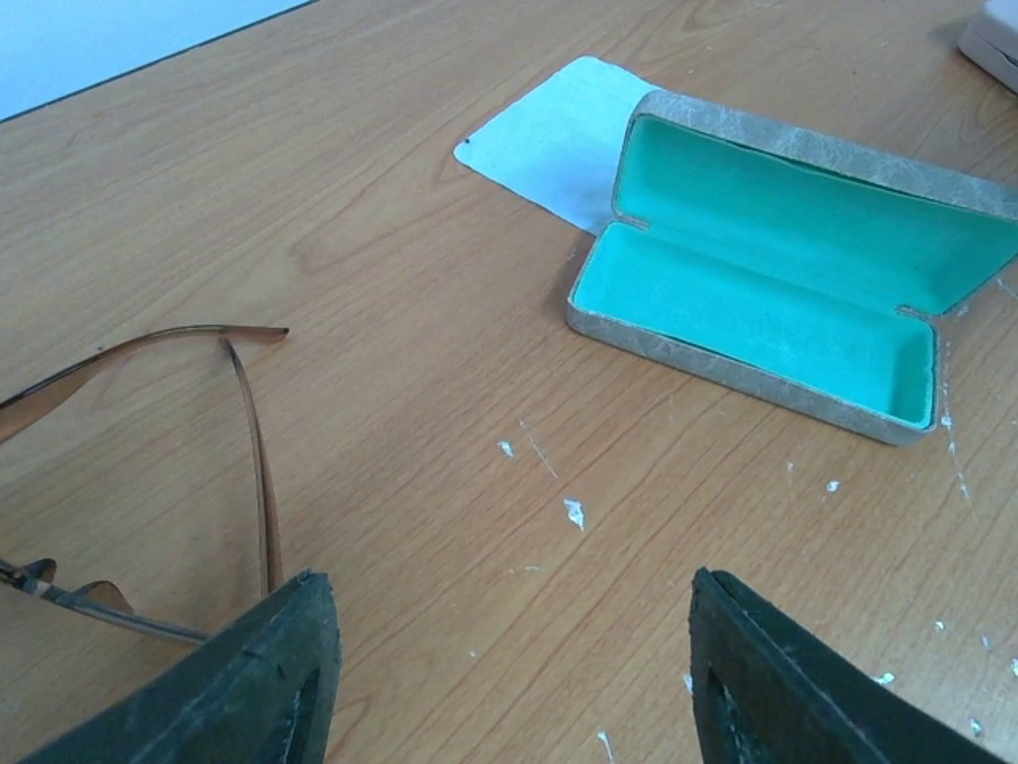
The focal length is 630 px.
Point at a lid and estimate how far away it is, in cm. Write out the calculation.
Location: (807, 214)
Endpoints: (622, 157), (1003, 266)
Apparent size = sqrt((1003 - 622)^2 + (266 - 157)^2) = 396 px
True size: about 15.8 cm
Depth = focal length * true size / apparent size = 630 * 15.8 / 396 = 25.1 cm
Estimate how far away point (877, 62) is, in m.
0.431
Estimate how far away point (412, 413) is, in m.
0.265
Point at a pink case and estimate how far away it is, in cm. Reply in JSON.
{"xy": [988, 43], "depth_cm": 42.5}
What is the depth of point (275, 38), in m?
0.409
